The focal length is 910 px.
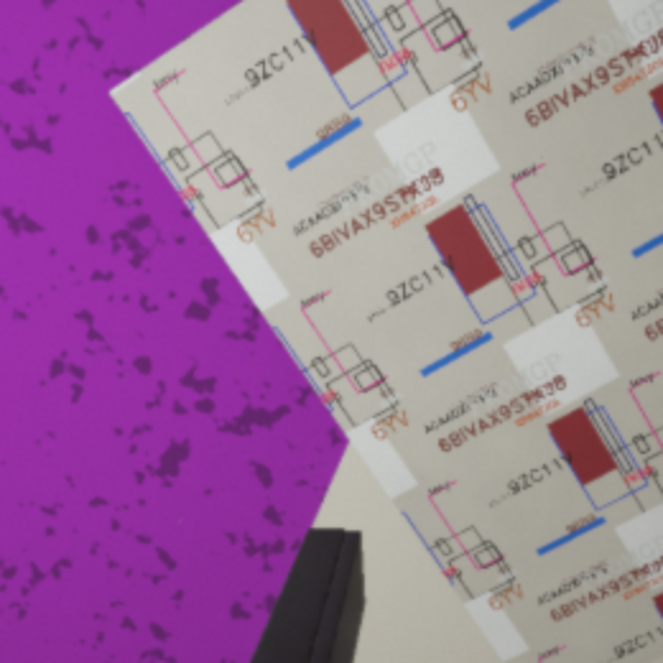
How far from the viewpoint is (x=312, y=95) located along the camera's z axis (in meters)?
0.315

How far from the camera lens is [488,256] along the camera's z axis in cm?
32.1

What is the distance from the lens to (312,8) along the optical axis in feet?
1.007

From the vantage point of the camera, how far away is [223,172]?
0.327 m

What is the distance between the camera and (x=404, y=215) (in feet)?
1.055

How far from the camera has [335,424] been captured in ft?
1.154

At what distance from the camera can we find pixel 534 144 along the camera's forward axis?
308 mm

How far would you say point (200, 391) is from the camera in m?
0.356
